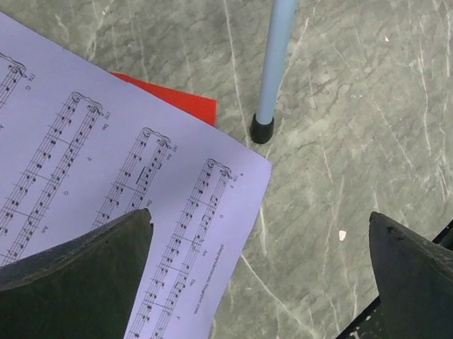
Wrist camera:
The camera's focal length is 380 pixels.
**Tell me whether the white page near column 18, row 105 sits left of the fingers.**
yes

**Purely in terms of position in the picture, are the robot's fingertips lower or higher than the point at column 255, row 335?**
higher

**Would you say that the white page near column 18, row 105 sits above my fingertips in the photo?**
yes

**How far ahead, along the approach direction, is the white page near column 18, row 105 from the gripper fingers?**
10.8 cm

